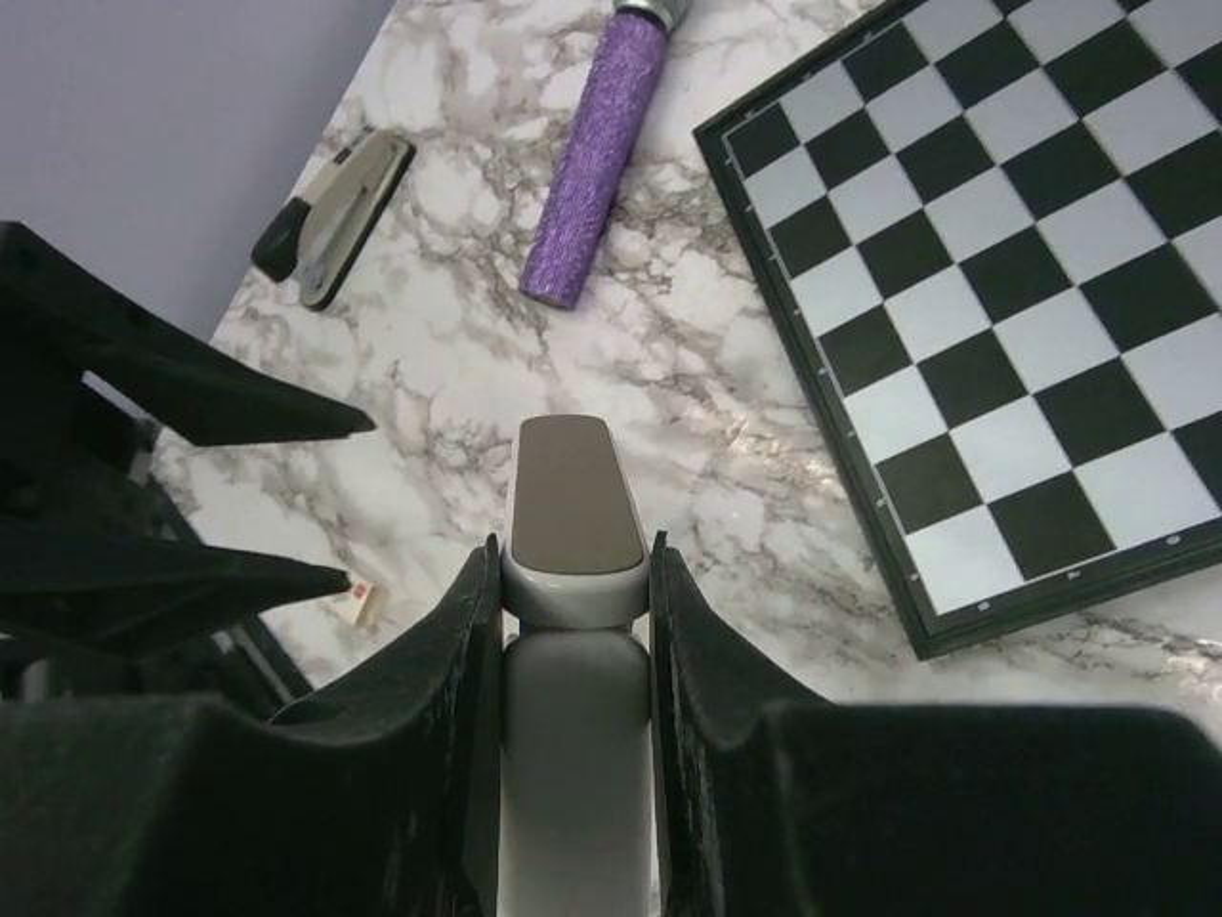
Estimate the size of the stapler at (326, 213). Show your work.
Actual size: about 13.2 cm
Endpoints: (291, 276), (375, 130)
Apparent size = sqrt((375 - 291)^2 + (276 - 130)^2) = 168 px
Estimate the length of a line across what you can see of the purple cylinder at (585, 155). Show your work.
Actual size: about 3.8 cm
Endpoints: (565, 149), (623, 168)
Apparent size = sqrt((623 - 565)^2 + (168 - 149)^2) = 61 px
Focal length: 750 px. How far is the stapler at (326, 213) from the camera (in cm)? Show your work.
Depth = focal length * actual size / apparent size = 750 * 13.2 / 168 = 58.9 cm
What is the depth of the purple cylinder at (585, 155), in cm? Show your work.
Depth = focal length * actual size / apparent size = 750 * 3.8 / 61 = 46.7 cm
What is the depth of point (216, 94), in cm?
63.6
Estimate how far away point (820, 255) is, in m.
0.378
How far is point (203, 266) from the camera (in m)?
0.693
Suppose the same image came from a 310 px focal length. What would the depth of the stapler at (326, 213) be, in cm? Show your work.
Depth = focal length * actual size / apparent size = 310 * 13.2 / 168 = 24.4 cm
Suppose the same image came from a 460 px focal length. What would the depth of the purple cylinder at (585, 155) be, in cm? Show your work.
Depth = focal length * actual size / apparent size = 460 * 3.8 / 61 = 28.7 cm
